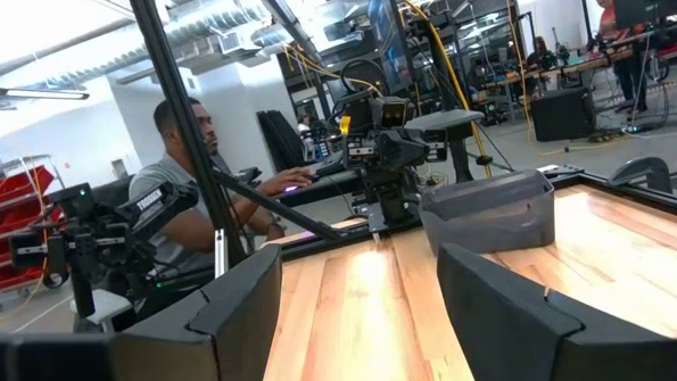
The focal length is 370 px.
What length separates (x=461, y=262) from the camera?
0.09 m

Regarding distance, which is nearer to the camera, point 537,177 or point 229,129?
point 537,177

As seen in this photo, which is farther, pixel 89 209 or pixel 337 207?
pixel 337 207

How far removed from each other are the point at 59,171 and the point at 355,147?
16.149 ft

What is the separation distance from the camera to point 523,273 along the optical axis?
48.7cm

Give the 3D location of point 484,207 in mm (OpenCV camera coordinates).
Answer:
(223, 26, 571)

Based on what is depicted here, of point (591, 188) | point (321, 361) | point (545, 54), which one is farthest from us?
point (545, 54)

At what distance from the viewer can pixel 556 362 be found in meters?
0.06

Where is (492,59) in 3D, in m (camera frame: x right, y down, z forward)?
(2.164, -1.845, 5.255)

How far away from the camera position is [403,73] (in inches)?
49.20

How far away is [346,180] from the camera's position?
1.22m

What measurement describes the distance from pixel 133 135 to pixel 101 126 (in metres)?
0.36

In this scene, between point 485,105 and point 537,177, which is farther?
point 485,105

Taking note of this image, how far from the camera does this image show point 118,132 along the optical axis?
459.2 cm

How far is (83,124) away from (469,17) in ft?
17.33

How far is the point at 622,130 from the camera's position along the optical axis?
400.8 cm

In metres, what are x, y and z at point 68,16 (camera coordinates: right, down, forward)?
(-2.871, -1.855, 3.860)

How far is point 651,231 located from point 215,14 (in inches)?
186.49

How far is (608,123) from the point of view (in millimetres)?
4263

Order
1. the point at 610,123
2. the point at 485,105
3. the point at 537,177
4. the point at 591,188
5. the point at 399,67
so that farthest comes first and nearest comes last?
the point at 485,105
the point at 610,123
the point at 399,67
the point at 591,188
the point at 537,177

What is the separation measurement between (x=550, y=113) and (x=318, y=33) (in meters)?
3.10

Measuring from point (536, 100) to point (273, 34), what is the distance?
3.47 m

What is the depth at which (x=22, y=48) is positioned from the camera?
3.93m
